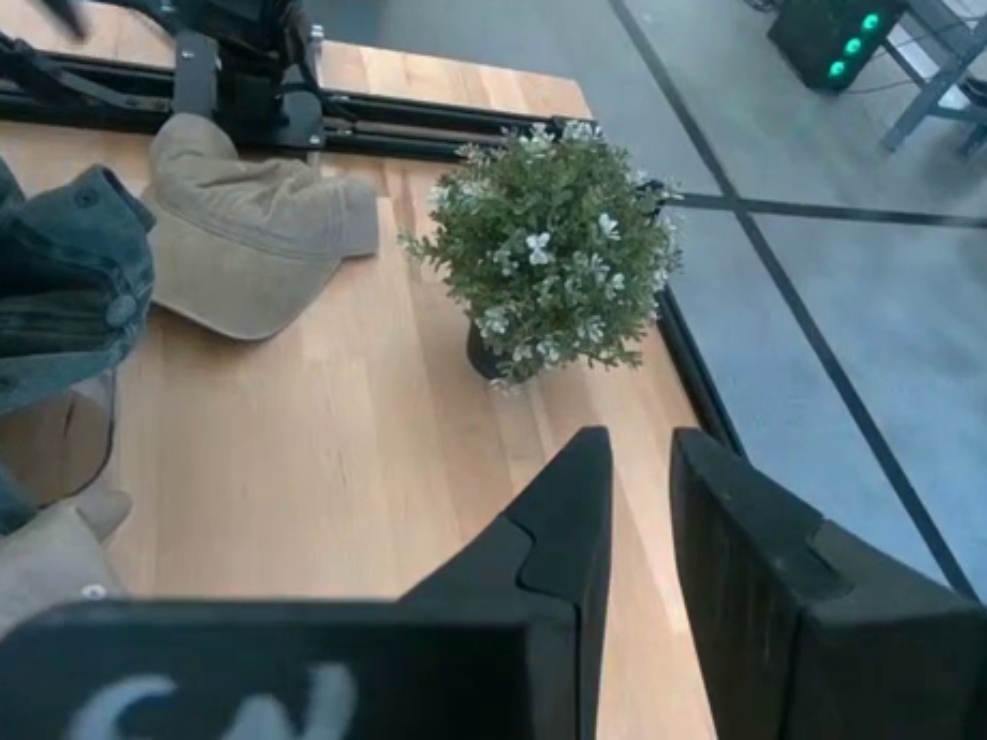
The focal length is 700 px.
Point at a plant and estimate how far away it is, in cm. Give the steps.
Position in the image: (550, 245)
Edges: (482, 148), (632, 341)
Size in the image = √((632 − 482)² + (341 − 148)²) = 244 px
Physical size ≈ 17.2 cm
Distance = focal length × physical size / size in the image = 700 × 17.2 / 244 = 49.3 cm
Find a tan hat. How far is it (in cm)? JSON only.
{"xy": [264, 224], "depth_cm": 54.0}
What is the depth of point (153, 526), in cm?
43.2
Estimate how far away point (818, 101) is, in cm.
331.7
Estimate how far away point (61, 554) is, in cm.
27.3
